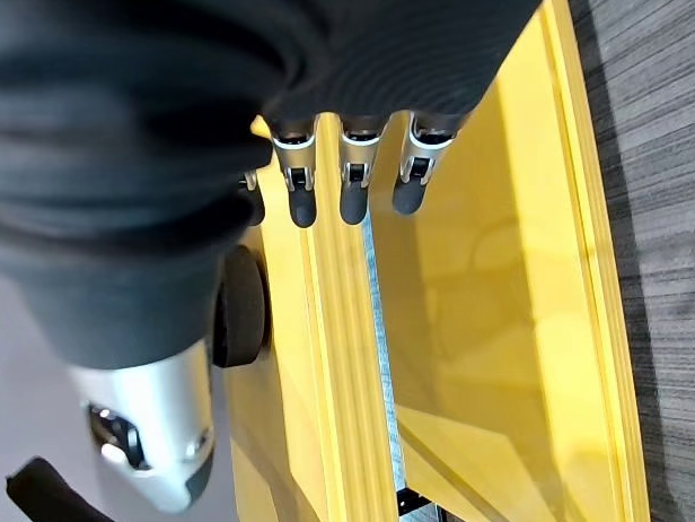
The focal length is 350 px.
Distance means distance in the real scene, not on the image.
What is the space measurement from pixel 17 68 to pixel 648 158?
0.682 meters

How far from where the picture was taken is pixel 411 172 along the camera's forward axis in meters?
0.140

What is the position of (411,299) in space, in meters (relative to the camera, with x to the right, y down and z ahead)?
(0.125, 0.077, 0.700)

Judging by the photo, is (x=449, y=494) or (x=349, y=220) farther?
(x=449, y=494)

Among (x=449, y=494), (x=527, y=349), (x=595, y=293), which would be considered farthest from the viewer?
(x=449, y=494)

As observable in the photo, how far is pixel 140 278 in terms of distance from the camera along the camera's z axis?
2.31 inches

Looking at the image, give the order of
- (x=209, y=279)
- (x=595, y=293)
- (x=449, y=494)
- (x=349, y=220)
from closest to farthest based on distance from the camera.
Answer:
(x=209, y=279), (x=349, y=220), (x=595, y=293), (x=449, y=494)

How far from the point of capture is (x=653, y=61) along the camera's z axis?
0.514m

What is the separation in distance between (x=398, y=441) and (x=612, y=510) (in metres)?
0.410

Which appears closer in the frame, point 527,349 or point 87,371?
point 87,371

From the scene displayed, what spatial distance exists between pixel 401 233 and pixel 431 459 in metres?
0.440

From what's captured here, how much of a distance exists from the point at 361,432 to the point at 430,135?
189mm

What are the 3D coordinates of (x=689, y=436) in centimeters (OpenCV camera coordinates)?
(47.5, 24.4, 49.6)

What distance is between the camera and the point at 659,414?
526 mm

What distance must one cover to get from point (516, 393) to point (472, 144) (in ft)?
1.225

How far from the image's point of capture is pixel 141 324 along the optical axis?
6.5 cm

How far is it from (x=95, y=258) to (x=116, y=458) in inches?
2.25

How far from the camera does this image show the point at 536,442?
49.2cm

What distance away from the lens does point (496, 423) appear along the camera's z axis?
0.545 meters

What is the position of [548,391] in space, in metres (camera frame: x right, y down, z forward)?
(0.265, 0.173, 0.475)

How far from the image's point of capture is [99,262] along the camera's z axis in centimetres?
5.5

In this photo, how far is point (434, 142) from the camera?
0.400ft

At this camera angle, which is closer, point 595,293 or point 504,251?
point 595,293
